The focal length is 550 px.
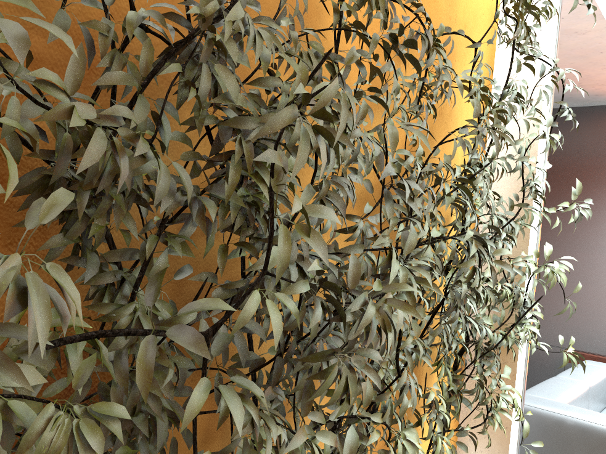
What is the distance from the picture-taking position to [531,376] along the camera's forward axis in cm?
555

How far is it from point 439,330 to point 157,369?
737mm

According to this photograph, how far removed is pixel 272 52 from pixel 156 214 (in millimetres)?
458

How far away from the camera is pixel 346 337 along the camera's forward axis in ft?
3.94

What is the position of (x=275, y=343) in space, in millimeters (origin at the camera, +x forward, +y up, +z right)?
(803, -171, -41)

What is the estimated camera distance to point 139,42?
1178mm

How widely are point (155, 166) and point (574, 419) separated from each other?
2755 millimetres

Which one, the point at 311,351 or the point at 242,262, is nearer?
the point at 311,351

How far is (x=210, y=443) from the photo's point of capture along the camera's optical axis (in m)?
1.42

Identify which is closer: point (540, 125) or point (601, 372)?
point (540, 125)

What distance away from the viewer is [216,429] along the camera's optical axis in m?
1.43

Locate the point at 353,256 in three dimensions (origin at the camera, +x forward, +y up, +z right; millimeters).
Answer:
(1022, -55, 94)

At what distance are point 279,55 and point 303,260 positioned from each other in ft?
1.38

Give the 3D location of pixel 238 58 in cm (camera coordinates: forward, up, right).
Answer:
(99, 30, -12)

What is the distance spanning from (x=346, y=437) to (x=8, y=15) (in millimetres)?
982

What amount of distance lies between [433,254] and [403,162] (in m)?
0.39

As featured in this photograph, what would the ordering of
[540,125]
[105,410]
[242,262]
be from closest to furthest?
1. [105,410]
2. [242,262]
3. [540,125]

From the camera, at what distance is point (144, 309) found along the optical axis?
3.30 feet

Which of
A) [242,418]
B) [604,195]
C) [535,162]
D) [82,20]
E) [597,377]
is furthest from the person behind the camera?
[604,195]

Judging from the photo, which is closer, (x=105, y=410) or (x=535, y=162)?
(x=105, y=410)

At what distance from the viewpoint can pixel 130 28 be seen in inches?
34.9

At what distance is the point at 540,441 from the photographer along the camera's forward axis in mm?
2286

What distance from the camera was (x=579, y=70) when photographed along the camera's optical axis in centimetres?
443
